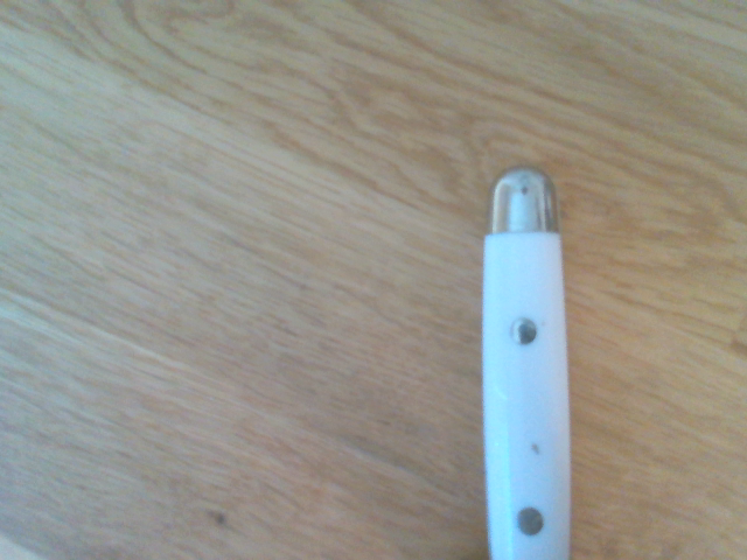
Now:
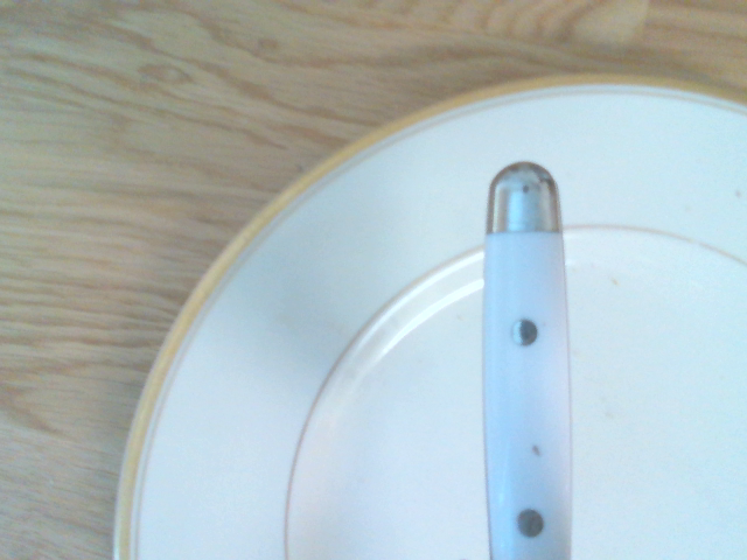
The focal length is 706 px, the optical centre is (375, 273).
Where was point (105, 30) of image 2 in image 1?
out of view
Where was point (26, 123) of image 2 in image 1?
out of view
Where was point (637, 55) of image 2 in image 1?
out of view
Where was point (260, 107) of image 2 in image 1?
out of view
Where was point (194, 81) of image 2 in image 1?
out of view
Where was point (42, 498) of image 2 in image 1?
out of view
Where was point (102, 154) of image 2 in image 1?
out of view
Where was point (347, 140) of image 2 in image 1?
out of view
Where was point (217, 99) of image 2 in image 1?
out of view
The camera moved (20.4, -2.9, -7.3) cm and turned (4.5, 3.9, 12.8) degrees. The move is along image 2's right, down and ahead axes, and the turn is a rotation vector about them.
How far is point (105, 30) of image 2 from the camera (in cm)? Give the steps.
In image 1: out of view, so can't triangulate
Depth by eye ≈ 22.9 cm
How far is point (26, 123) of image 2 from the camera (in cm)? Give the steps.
In image 1: out of view, so can't triangulate
Depth by eye ≈ 22.6 cm
